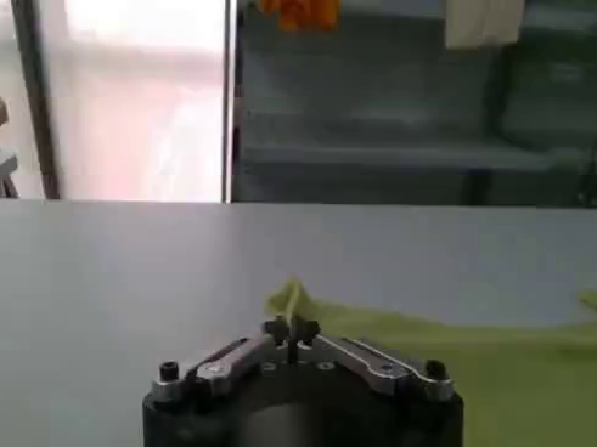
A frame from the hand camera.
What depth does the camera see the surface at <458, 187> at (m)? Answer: 1.563 metres
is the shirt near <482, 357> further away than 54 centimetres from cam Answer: no
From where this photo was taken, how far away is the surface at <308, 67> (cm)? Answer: 131.6 centimetres
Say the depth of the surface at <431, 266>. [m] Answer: 0.397 metres
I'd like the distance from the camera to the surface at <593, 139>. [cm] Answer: 111.8 centimetres
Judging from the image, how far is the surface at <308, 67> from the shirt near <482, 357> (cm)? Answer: 120.4 centimetres
